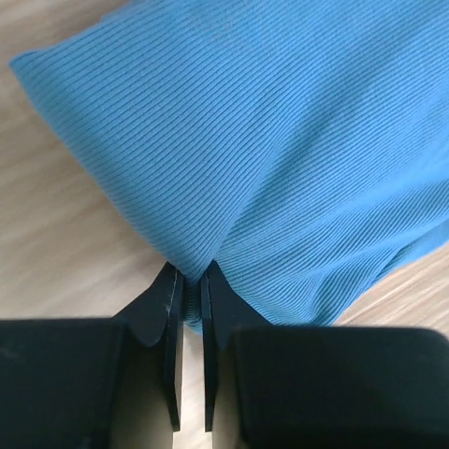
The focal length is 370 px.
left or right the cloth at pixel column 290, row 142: Right.
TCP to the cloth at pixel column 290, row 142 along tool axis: 2.5 cm.
